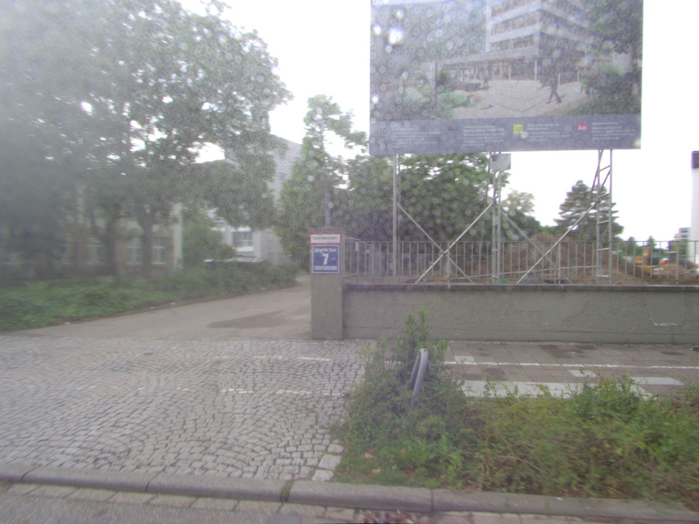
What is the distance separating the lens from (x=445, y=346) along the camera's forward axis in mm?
7227

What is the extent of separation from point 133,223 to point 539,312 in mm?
35303

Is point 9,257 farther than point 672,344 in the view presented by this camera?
Yes

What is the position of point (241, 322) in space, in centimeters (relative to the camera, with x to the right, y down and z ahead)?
(-253, 138, 1020)

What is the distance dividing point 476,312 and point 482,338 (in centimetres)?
45

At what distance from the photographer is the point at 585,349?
22.7ft

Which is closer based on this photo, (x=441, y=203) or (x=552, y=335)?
(x=552, y=335)

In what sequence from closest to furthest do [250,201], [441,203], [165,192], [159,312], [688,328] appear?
[688,328] → [159,312] → [165,192] → [250,201] → [441,203]

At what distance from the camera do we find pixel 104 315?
11.0 meters

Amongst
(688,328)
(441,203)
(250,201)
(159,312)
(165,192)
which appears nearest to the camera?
(688,328)

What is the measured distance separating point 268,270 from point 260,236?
4432 centimetres

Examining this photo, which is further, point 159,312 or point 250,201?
point 250,201

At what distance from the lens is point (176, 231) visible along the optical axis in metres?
38.4

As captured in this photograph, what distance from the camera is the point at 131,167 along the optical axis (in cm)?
1490

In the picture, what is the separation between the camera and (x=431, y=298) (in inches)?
301

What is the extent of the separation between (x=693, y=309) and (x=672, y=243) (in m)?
1.12

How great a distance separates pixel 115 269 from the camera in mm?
28695

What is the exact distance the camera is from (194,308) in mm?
13146

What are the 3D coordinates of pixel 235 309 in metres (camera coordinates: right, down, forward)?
(-3.40, 1.37, 12.95)

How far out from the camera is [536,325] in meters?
7.38

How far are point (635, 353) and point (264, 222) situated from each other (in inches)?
681

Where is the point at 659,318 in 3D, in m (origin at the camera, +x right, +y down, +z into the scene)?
(5.26, 0.93, 7.05)

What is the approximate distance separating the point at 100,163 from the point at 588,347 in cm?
1512
